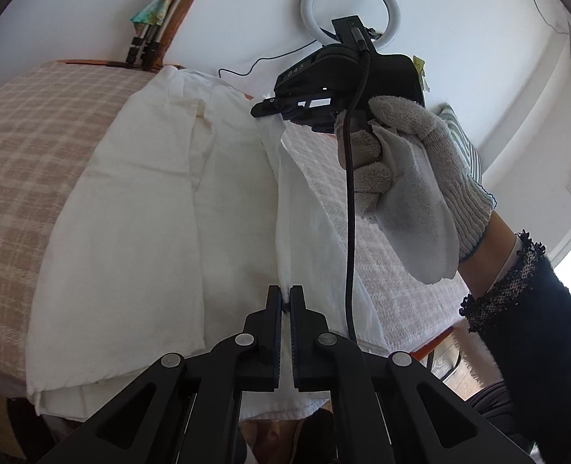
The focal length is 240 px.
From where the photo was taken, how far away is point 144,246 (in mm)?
130

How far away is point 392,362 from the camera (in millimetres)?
61

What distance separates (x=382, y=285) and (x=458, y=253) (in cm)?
15.7

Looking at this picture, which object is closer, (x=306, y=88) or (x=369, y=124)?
(x=369, y=124)

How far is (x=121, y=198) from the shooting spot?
145 millimetres

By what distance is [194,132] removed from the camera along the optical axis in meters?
0.255

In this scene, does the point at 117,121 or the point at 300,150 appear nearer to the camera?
the point at 117,121

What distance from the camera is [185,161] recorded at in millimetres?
211

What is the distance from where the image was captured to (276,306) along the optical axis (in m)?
0.100

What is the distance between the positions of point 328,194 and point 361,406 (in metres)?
0.330

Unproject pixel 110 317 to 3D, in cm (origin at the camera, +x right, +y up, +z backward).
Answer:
(-9.2, -4.6, -9.5)

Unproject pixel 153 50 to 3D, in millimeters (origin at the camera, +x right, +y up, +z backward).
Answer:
(-299, 409, -359)

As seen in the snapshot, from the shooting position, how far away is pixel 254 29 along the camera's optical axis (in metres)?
0.432

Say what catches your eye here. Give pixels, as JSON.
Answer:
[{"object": "ring light", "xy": [349, 8]}, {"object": "black cable", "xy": [349, 205]}]

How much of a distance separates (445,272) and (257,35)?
2.083 ft

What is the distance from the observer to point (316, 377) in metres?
0.065

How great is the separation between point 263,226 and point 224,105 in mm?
283

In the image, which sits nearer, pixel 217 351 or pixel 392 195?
pixel 217 351
